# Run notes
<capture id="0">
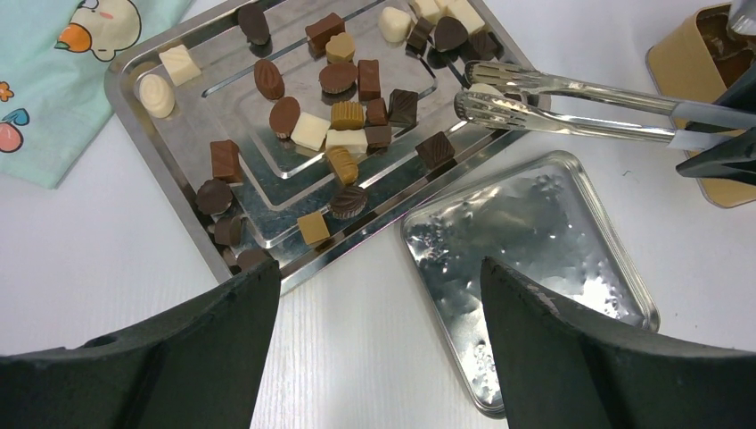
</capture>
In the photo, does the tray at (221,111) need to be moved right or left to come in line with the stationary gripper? Right.
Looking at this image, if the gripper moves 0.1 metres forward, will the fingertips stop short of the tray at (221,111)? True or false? True.
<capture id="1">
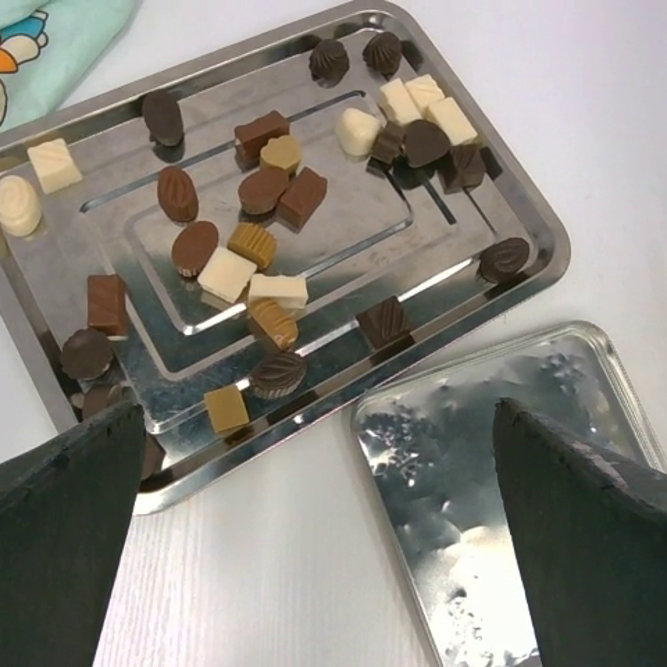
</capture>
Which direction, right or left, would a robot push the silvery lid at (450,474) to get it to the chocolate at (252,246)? Left.
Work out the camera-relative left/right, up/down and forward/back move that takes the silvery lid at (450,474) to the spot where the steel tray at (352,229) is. 0.058 metres to the left, 0.154 metres up and 0.041 metres forward.
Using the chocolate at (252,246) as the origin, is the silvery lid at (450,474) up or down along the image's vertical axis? Down.
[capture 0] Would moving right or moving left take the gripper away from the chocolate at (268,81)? Right.
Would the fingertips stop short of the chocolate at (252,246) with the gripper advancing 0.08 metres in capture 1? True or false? True.
